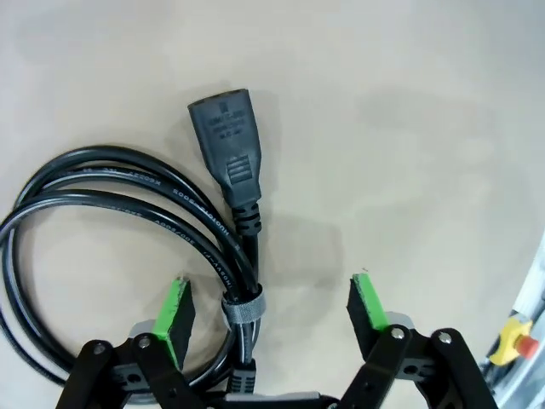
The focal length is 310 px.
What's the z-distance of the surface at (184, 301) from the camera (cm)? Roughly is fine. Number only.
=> 13
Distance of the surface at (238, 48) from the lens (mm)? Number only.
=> 119
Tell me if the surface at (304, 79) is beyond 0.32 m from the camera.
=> No
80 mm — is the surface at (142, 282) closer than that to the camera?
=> No
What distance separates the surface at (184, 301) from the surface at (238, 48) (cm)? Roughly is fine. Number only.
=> 11
